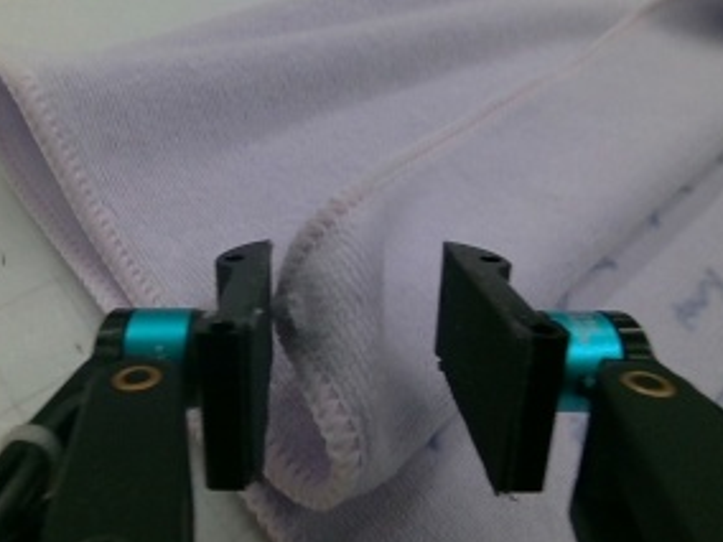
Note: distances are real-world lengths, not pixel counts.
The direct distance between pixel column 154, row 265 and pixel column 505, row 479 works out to 3 in.
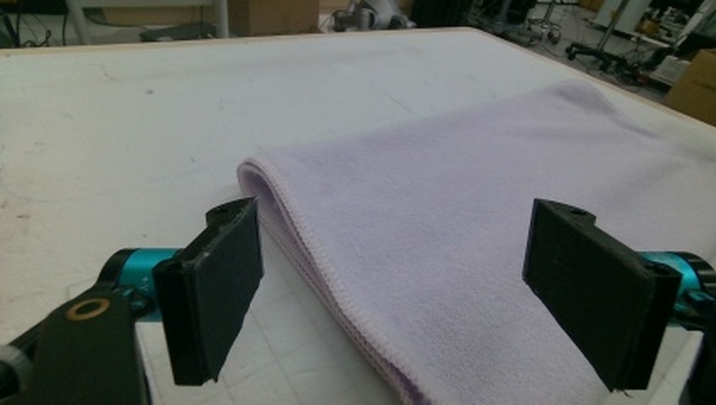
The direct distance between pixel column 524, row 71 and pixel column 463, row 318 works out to 16 in.
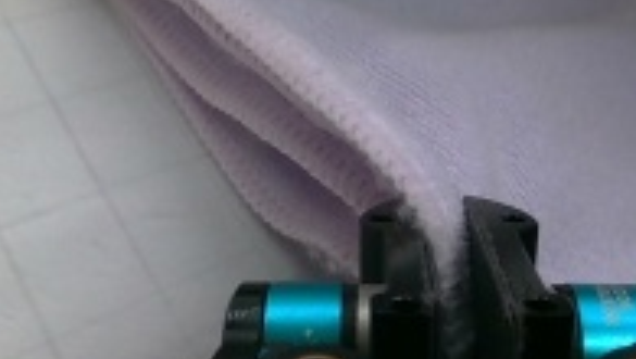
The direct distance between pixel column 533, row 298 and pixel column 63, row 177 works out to 4 in.
